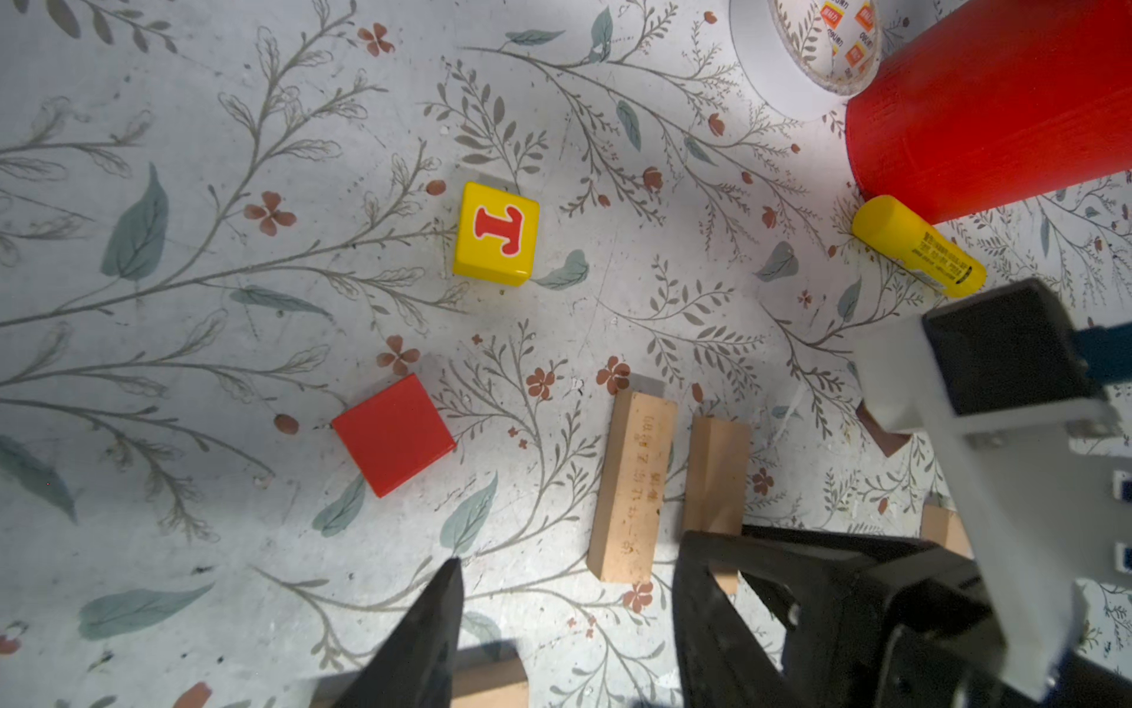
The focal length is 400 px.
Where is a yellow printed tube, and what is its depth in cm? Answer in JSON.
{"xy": [890, 227], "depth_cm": 23.1}
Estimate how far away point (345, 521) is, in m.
0.145
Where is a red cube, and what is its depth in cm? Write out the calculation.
Position in the image: (395, 433)
Opposite edges: (372, 397), (418, 472)
Apparent span = √((418 − 372)² + (472 − 397)²) = 88 px
Real span ≈ 2.9 cm
Depth = focal length × real span ÷ apparent span = 400 × 2.9 ÷ 88 = 13.2 cm
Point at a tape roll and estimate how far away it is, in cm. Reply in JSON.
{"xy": [803, 67], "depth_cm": 20.7}
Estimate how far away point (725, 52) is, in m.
0.219
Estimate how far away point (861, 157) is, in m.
0.247
